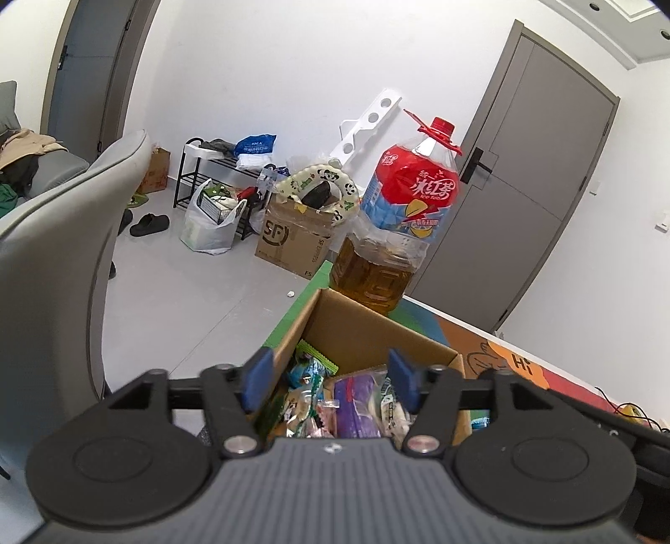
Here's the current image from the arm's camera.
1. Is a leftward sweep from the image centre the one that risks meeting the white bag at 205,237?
yes
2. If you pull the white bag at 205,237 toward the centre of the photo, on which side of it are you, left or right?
right
